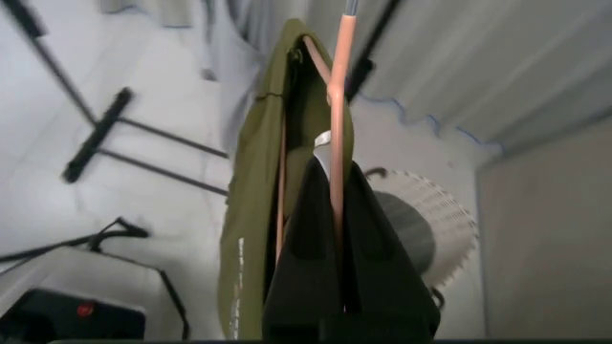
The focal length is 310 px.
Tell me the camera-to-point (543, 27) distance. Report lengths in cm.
~102.4 cm

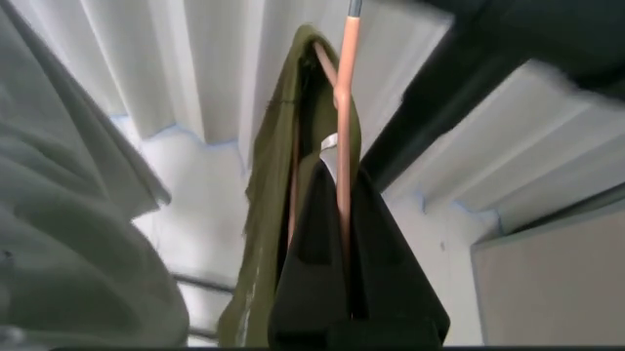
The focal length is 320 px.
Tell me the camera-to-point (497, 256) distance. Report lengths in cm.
~125.6 cm

